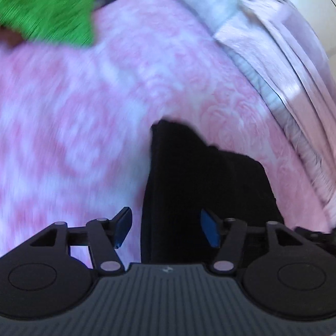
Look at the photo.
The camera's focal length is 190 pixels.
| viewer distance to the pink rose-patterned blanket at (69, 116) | 153 mm |
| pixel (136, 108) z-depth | 208 mm |
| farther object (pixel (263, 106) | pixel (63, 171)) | pixel (263, 106) |
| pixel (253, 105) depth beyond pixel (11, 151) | 328 mm |
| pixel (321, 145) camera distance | 480 mm |
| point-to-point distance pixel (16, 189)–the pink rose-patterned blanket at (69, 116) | 79 mm |
